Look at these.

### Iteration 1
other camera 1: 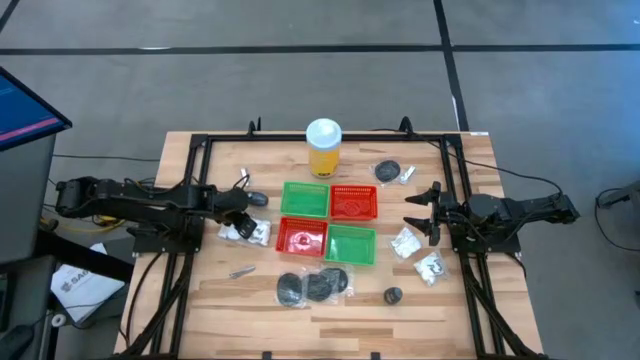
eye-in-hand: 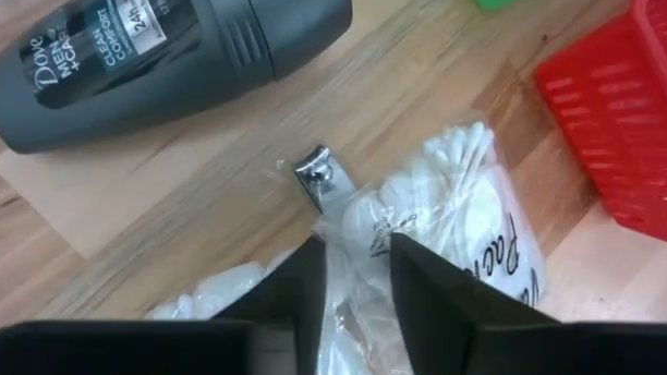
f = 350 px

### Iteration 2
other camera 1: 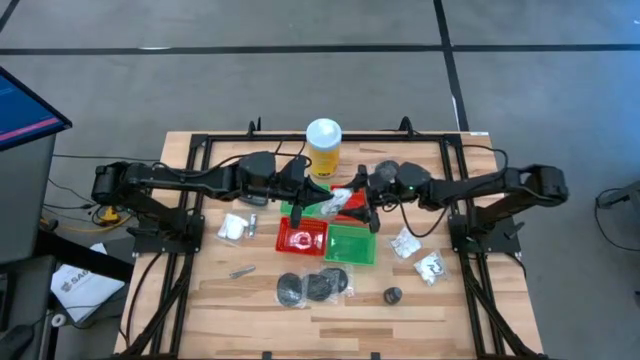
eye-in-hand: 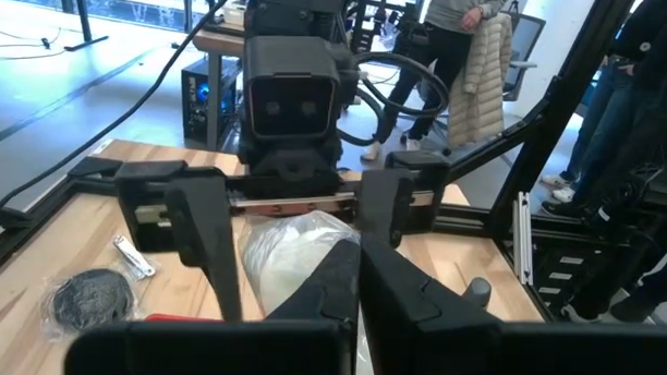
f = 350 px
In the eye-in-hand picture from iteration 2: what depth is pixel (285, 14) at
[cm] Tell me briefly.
Depth: 22.1 cm.
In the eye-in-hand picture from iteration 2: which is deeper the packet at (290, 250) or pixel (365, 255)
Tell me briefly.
The packet at (290, 250), I'd say.
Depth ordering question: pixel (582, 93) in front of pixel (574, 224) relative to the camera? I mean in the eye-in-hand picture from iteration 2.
yes
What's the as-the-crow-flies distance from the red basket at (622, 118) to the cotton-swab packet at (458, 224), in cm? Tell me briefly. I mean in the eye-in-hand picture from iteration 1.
Approximately 7.5 cm.
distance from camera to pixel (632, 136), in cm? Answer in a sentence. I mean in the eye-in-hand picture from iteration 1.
Its depth is about 13.2 cm.
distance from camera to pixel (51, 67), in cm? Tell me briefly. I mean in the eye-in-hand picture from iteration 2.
Depth: 324.5 cm.
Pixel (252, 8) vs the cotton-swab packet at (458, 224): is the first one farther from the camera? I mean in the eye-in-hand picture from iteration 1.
no
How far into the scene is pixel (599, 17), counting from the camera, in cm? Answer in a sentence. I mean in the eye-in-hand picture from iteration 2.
That's 46.1 cm.
